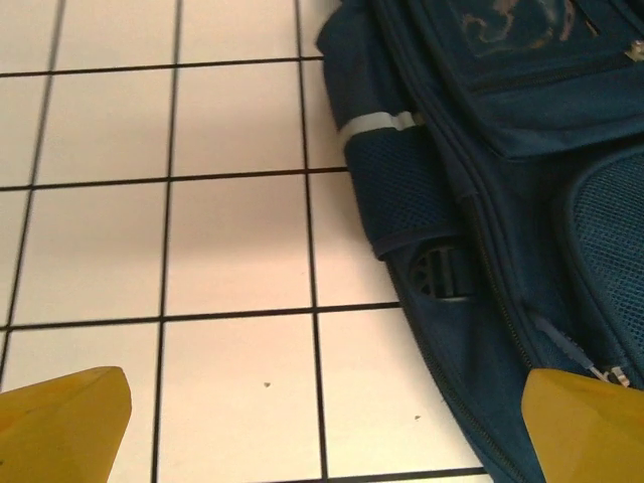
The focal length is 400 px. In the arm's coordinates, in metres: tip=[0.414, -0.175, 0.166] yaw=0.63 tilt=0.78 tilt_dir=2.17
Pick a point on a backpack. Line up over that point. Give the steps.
Backpack: at (488, 116)
Spot straight below the gripper: (317, 380)
Offset right in the picture ≈ 0.086 m
Offset up in the picture ≈ 0.129 m
Picture right, in the arm's axes = (cos(yaw), sin(yaw)) = (cos(0.63), sin(0.63)) = (0.808, 0.589)
Picture up, in the arm's axes = (-sin(yaw), cos(yaw)) = (-0.589, 0.808)
Move = offset right · picture right + offset up · picture up = 0.086 · (0.808, 0.589) + 0.129 · (-0.589, 0.808) = (-0.006, 0.155) m
New position = tip + move = (0.414, -0.175) + (-0.006, 0.155) = (0.408, -0.020) m
Distance to move = √((-0.006)² + 0.155²) = 0.155 m
Lined up before the move (within 0.02 m)? 0.155 ≥ 0.02, so no
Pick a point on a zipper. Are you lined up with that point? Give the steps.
Zipper: at (530, 79)
Spot straight below the gripper: (317, 380)
Offset right in the picture ≈ 0.112 m
Offset up in the picture ≈ 0.151 m
Picture right, in the arm's axes = (cos(yaw), sin(yaw)) = (cos(0.63), sin(0.63)) = (0.808, 0.589)
Picture up, in the arm's axes = (-sin(yaw), cos(yaw)) = (-0.589, 0.808)
Move = offset right · picture right + offset up · picture up = 0.112 · (0.808, 0.589) + 0.151 · (-0.589, 0.808) = (0.002, 0.188) m
New position = tip + move = (0.414, -0.175) + (0.002, 0.188) = (0.416, 0.013) m
Distance to move = √(0.002² + 0.188²) = 0.188 m
Lined up (within 0.02 m)? 0.188 ≥ 0.02, so no
